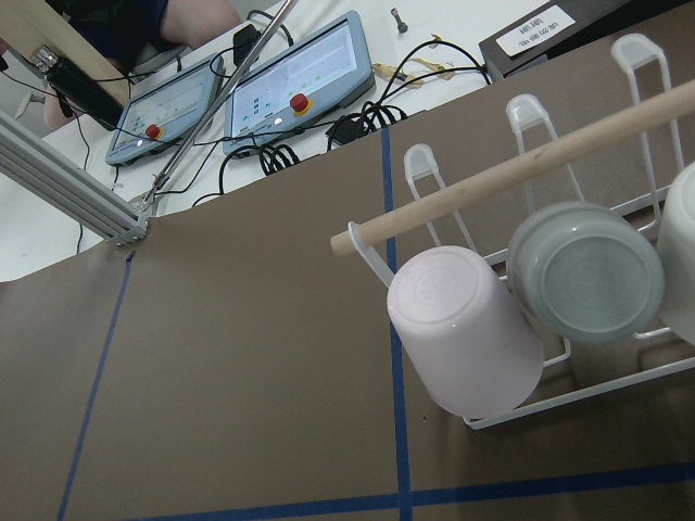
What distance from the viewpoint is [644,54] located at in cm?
27.2

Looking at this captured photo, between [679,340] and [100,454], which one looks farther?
[100,454]

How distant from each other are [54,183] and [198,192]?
311 millimetres

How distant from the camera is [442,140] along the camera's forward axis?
53.4cm

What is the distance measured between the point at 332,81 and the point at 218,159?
0.27 meters

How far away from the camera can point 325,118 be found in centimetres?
83.0

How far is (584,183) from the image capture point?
1.401 feet

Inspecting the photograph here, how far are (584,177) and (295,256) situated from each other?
0.30m

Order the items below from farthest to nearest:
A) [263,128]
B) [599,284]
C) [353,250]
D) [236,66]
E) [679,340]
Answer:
[236,66] > [263,128] > [679,340] > [353,250] > [599,284]

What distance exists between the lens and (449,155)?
0.52m

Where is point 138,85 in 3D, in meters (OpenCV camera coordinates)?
(-0.544, -0.450, 1.298)

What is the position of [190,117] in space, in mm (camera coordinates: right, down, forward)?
(-321, -287, 1019)

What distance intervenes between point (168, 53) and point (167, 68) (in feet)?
0.86

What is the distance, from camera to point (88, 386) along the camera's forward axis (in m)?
0.62

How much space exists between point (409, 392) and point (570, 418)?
0.12 m

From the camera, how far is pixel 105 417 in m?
0.57

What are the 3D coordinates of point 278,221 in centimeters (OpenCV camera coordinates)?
(-8.4, -4.4, 59.9)

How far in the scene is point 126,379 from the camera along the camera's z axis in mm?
590

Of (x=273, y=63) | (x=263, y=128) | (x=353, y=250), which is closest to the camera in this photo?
(x=353, y=250)

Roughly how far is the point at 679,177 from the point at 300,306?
0.36 meters

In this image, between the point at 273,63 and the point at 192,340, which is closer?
the point at 192,340

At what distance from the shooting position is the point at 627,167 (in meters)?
0.41

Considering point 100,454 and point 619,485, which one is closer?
point 619,485
